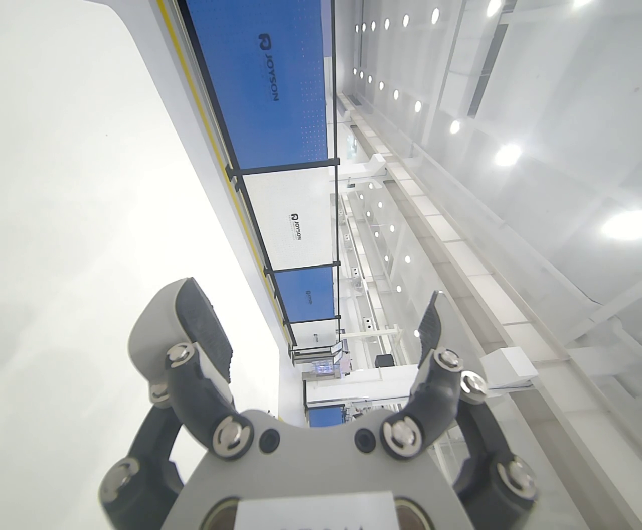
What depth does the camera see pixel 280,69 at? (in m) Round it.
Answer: Looks like 1.71 m.
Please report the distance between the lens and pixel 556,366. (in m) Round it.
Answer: Estimated at 2.50 m.
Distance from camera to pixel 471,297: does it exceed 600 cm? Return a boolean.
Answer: false
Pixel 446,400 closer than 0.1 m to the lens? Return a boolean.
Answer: true
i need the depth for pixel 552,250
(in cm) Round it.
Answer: 241 cm, roughly.
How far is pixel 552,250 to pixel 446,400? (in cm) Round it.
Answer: The distance is about 347 cm.
